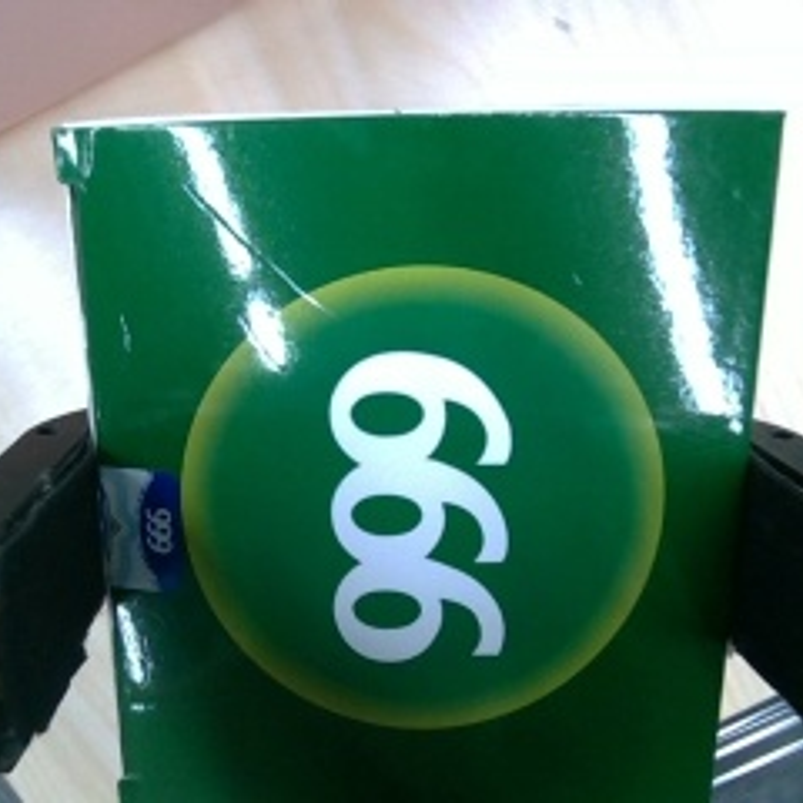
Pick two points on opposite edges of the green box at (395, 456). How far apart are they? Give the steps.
Actual size ≈ 7.1 cm
Endpoints: (102, 456), (744, 456)
Size in pixels = 744 - 102 = 642 px
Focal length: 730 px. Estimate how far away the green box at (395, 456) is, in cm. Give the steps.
Distance = focal length · actual size / size in pixels = 730 · 7.1 / 642 = 8.1 cm
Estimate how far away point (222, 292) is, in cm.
7.7
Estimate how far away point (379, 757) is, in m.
0.086
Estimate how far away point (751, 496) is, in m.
0.079
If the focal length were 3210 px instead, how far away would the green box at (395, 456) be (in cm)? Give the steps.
Distance = focal length · actual size / size in pixels = 3210 · 7.1 / 642 = 35.5 cm
